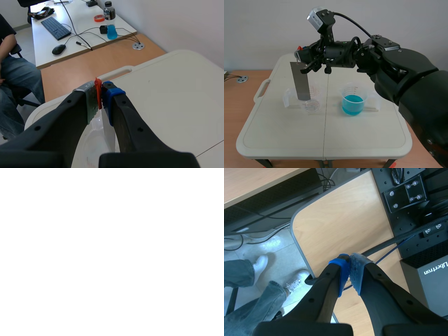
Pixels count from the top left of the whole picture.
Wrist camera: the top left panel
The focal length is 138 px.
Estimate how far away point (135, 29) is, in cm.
96.3
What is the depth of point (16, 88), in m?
1.131
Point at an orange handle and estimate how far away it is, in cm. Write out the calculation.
Position in the image: (98, 91)
Opposite edges: (98, 78), (98, 106)
Size in the image = 106 − 78 = 28 px
Physical size ≈ 2.5 cm
Distance = focal length × physical size ÷ size in the image = 138 × 2.5 ÷ 28 = 12.3 cm
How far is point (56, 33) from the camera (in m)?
1.021
